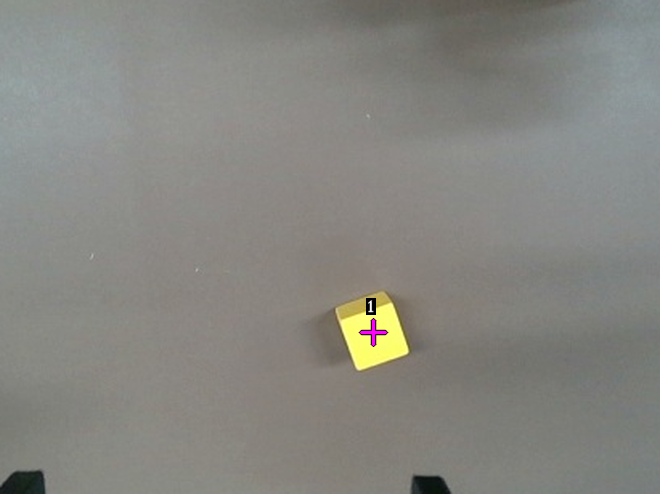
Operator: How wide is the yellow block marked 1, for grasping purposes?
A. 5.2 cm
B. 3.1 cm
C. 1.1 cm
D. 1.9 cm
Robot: A.
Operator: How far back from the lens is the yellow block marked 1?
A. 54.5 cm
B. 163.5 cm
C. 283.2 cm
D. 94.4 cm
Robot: A.
